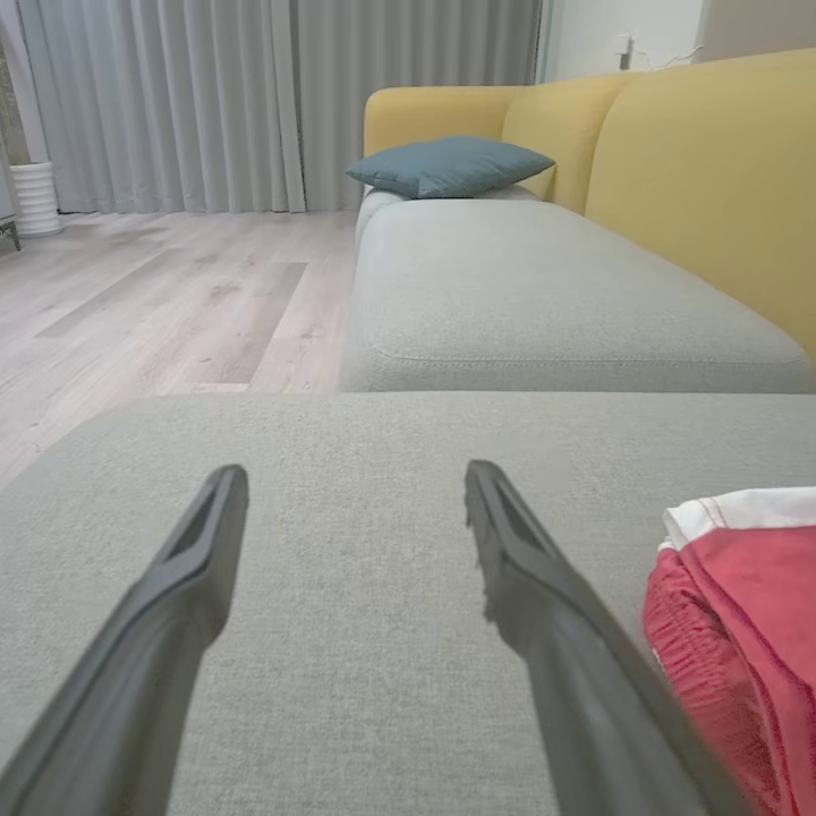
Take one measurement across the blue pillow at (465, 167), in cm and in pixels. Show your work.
Actual size ≈ 63.4 cm
Endpoints: (349, 167), (549, 167)
Size in the image = 549 - 349 = 200 px
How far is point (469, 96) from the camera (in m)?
2.562
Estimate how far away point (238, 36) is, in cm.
317.5
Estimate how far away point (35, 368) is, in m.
1.454
